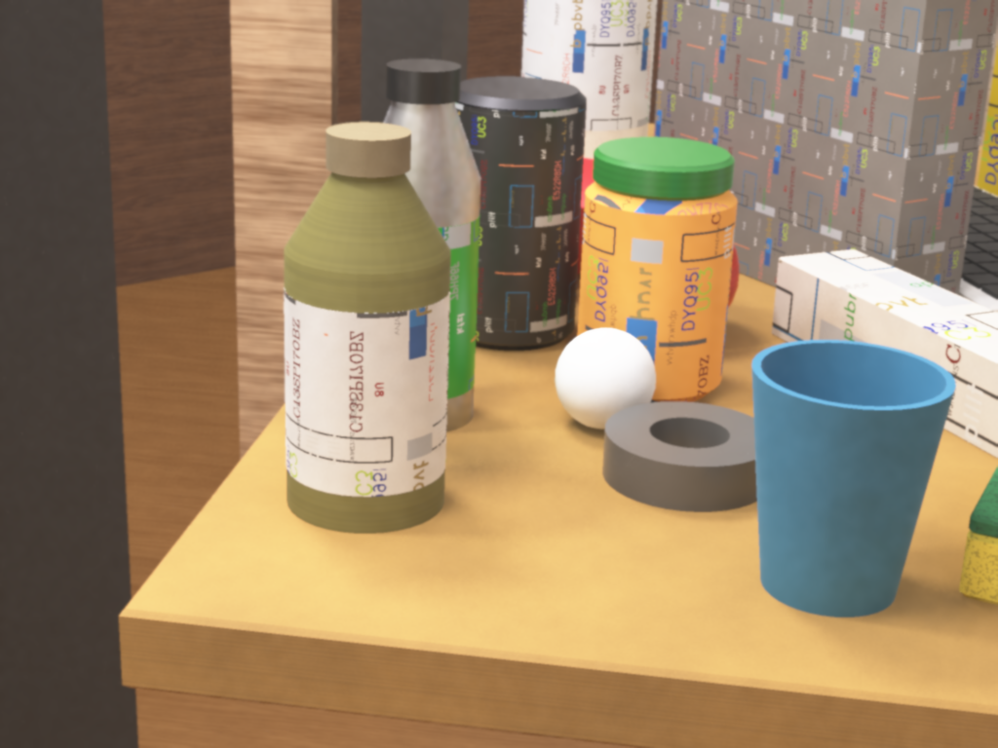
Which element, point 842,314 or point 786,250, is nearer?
point 842,314

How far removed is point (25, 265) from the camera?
1.255 m

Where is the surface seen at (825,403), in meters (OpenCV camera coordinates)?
(0.103, 0.009, 0.516)

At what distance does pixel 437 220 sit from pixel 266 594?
179mm

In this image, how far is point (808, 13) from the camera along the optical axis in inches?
33.25

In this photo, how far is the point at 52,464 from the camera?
133.8 centimetres

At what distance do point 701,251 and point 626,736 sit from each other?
24.8 cm

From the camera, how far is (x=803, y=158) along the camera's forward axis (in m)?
0.865

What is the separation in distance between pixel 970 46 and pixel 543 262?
9.40 inches

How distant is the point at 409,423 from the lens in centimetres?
58.7

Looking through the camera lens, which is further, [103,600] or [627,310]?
[103,600]

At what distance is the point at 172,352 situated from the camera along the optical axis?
3445mm

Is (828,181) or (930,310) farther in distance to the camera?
(828,181)

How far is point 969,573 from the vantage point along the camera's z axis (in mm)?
562

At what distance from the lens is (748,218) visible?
2.986 feet

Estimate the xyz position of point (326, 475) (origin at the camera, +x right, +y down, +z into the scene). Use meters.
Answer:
(-0.063, 0.037, 0.591)

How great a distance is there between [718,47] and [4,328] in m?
0.606
